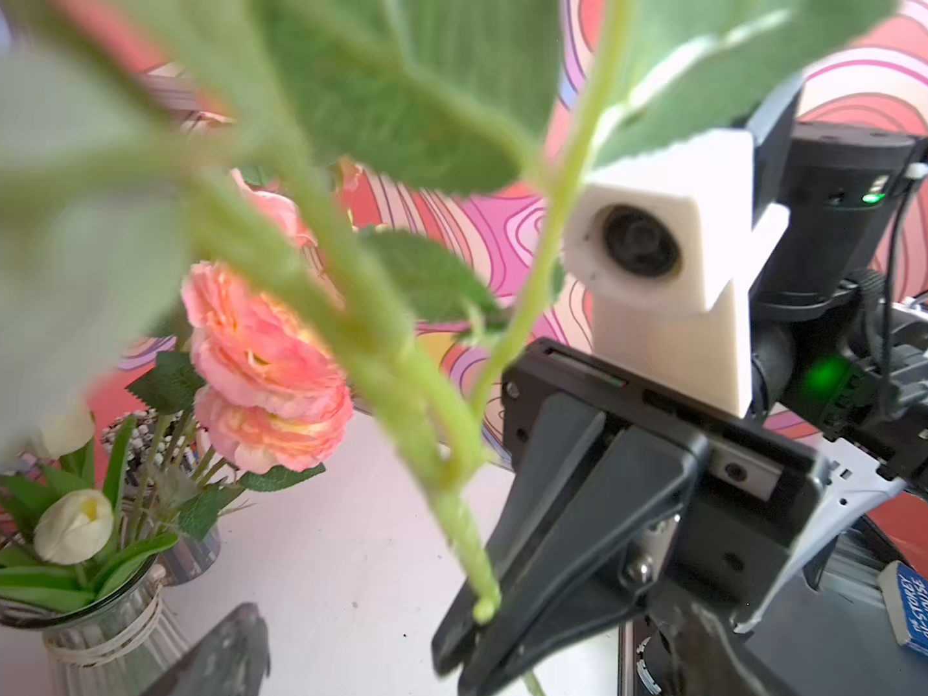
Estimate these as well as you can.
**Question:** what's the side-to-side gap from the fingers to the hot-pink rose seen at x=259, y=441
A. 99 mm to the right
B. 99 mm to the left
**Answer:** B

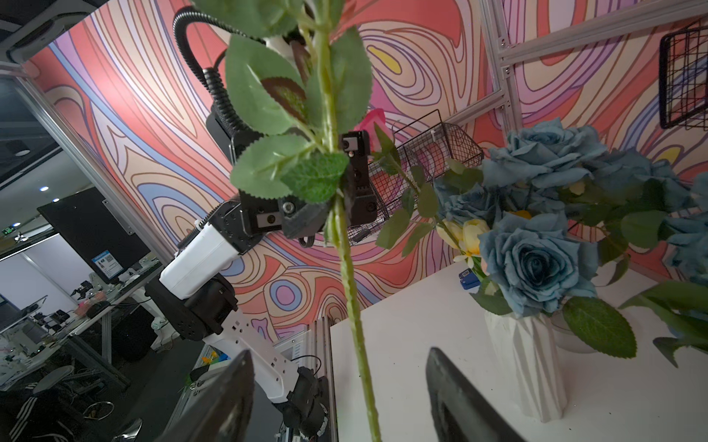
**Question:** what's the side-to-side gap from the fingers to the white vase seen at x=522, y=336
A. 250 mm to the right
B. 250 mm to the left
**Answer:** A

